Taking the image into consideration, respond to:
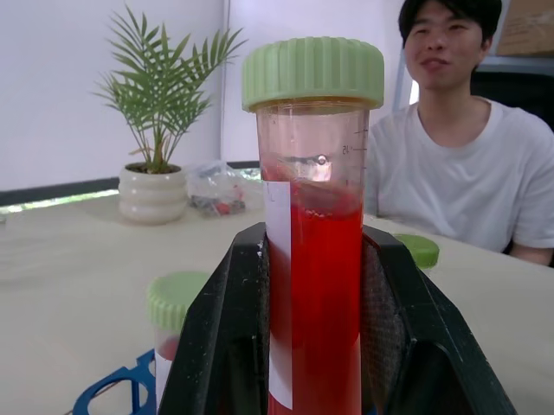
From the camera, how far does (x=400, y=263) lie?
0.236 ft

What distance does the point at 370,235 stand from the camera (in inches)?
3.32

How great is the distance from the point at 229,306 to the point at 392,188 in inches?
34.94

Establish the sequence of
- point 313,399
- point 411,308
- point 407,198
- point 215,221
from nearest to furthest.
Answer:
point 411,308, point 313,399, point 215,221, point 407,198

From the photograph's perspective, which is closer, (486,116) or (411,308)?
(411,308)

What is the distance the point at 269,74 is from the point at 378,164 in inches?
35.01

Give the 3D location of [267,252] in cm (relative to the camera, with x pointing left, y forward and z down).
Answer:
(0.2, 8.2, 1.1)

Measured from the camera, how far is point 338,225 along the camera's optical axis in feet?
0.250

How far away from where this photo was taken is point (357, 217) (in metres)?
0.079

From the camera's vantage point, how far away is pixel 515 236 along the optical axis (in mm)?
764

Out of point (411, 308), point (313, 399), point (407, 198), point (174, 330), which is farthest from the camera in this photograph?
point (407, 198)

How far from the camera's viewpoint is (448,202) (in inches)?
31.90

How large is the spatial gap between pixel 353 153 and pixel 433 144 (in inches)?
32.03

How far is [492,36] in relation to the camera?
2.286 feet

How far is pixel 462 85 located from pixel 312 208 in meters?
0.819

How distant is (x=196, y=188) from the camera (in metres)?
0.626

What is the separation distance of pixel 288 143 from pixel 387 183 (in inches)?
34.58

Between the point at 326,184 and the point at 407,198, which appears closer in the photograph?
the point at 326,184

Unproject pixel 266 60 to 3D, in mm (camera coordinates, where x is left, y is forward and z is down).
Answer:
(2, 70, -30)

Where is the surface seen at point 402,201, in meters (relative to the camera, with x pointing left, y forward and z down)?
(-0.320, 0.875, -0.018)

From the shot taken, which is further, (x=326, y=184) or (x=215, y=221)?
(x=215, y=221)

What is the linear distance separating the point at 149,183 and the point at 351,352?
45.6cm

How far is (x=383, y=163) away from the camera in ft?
2.953
